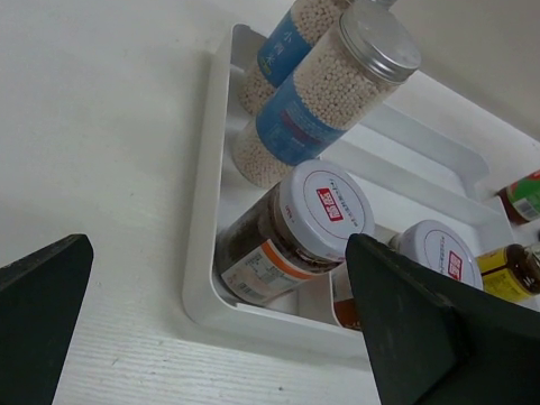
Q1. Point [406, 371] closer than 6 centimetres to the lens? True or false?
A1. False.

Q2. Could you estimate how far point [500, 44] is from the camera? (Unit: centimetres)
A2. Around 66.5 centimetres.

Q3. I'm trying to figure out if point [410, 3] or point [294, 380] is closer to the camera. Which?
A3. Point [294, 380].

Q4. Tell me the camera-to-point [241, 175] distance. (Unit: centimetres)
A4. Around 35.9 centimetres.

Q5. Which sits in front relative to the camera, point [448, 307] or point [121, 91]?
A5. Point [448, 307].

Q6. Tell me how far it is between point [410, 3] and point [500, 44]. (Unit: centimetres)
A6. Around 16.0 centimetres.

